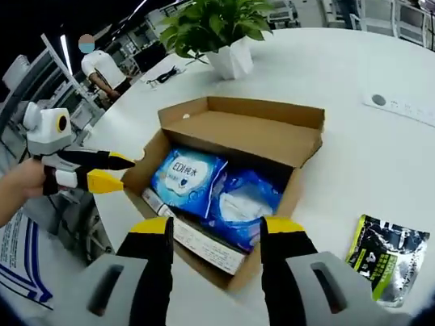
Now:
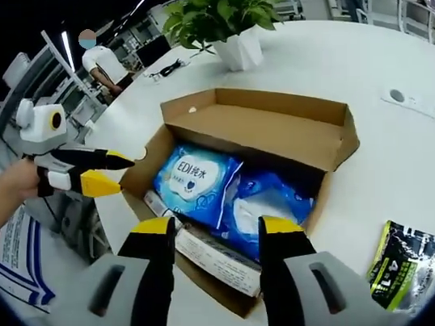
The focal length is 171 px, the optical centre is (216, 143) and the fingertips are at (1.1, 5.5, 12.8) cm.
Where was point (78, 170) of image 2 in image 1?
[83, 169]
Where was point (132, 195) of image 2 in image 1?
[131, 192]
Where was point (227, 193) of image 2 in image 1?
[215, 189]
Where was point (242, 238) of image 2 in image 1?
[225, 225]
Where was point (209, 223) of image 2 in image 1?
[198, 213]
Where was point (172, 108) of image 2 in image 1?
[168, 114]
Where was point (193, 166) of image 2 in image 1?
[186, 166]
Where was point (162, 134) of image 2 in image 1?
[158, 138]
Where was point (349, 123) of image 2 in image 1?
[321, 126]
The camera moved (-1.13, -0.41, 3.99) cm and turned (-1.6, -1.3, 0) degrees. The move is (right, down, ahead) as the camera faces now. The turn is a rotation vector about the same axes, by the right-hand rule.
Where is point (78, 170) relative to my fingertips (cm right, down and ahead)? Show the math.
Match in image 1: (83, 169)
Lens distortion: too large to triangulate
Estimated depth: about 14.5 cm
Right of the camera: about -15.7 cm
Down from the camera: about 3.1 cm
Offset = (right, down, depth) - fingertips = (-15.7, 3.1, 14.5) - (1.1, 5.5, 12.8) = (-16.8, -2.4, 1.7) cm
Is that point where the fingertips would close? no
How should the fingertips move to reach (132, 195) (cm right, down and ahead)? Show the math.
Match in image 1: (131, 192)
Lens distortion: too large to triangulate
Estimated depth: about 28.6 cm
Right of the camera: about -15.9 cm
Down from the camera: about 10.0 cm
Offset = (right, down, depth) - fingertips = (-15.9, 10.0, 28.6) - (1.1, 5.5, 12.8) = (-17.0, 4.5, 15.8) cm
Is that point where the fingertips would close? no
